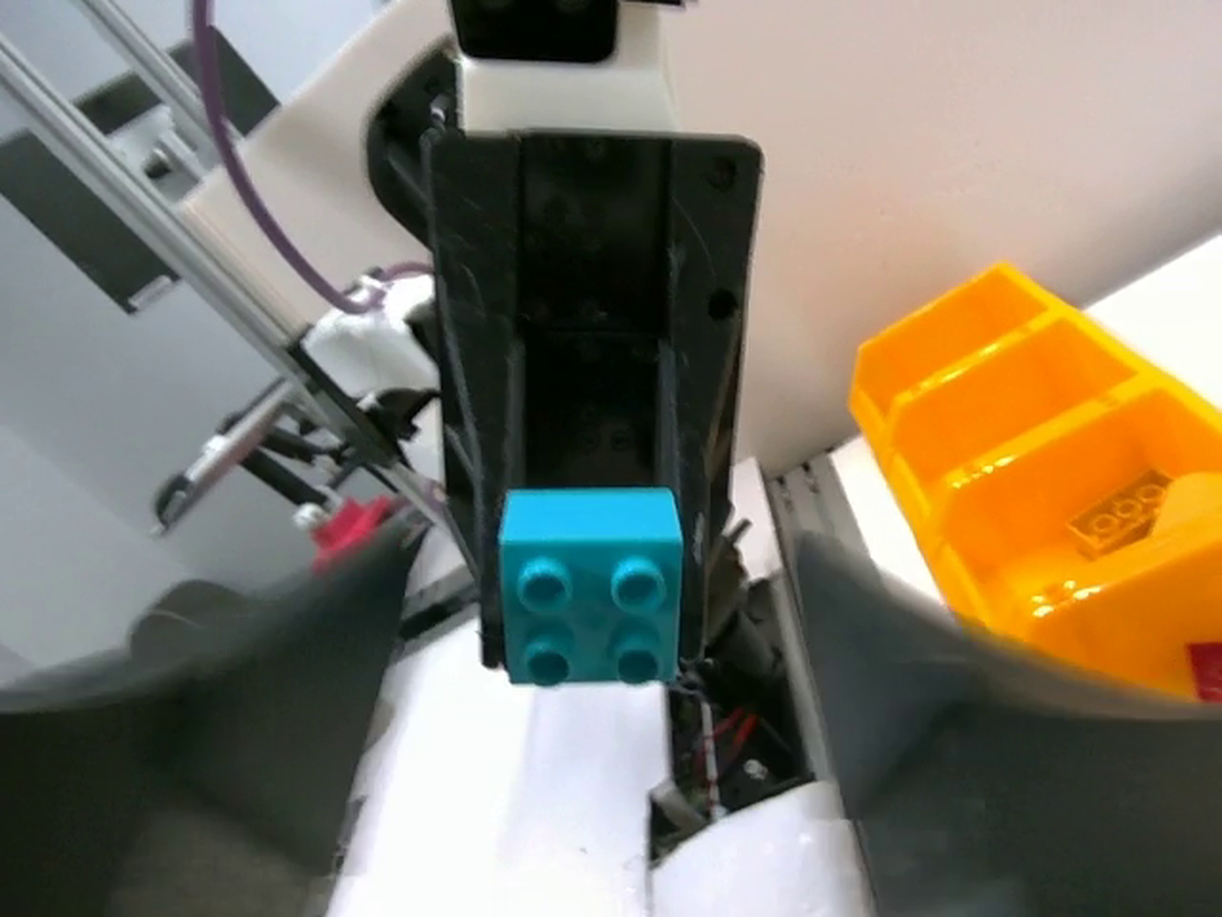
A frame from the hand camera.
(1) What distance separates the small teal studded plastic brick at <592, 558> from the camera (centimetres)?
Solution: The camera is 12.8cm from the small teal studded plastic brick at <592, 558>.
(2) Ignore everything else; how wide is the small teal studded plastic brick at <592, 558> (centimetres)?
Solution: It's about 3.1cm across.
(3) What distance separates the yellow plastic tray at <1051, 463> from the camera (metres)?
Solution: I'd estimate 0.463m.
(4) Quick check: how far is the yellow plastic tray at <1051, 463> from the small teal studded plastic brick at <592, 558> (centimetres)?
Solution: About 43.0cm, straight-line.
